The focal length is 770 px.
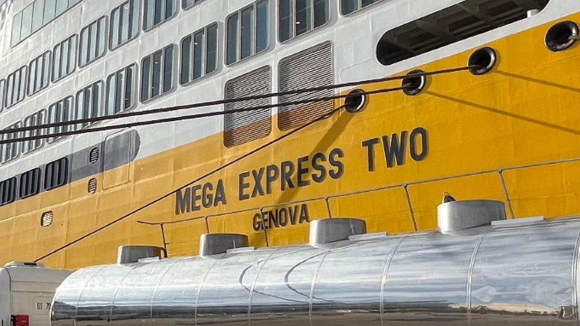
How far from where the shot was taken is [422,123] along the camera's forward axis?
1309cm

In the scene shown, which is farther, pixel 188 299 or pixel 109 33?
pixel 109 33

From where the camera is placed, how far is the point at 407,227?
42.8 ft

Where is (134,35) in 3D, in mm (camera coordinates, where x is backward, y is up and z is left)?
(-21820, 3669, 4471)

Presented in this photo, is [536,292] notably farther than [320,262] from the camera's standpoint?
No

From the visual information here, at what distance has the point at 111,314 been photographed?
1219 cm

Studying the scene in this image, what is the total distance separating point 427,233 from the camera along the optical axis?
9225 millimetres

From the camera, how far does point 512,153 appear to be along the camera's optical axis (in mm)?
11784

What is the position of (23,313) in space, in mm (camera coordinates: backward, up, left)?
(-15168, -2991, 5320)

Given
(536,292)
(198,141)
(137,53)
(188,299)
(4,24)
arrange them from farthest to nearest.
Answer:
1. (4,24)
2. (137,53)
3. (198,141)
4. (188,299)
5. (536,292)

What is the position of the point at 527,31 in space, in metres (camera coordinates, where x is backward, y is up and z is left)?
(-11.95, 2.03, -3.65)

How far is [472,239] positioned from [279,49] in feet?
29.0

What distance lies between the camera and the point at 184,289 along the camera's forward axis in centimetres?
1121

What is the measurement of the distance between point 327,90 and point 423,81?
7.74 feet

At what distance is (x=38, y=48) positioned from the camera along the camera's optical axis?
2734 centimetres

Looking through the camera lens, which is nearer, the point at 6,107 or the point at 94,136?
the point at 94,136

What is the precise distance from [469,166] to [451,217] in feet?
11.3

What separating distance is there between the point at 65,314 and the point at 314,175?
524 centimetres

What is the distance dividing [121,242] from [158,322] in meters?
8.90

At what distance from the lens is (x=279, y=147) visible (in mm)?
15801

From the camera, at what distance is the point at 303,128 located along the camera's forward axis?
604 inches

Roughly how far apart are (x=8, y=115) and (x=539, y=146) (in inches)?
869

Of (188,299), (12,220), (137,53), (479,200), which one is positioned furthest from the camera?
(12,220)
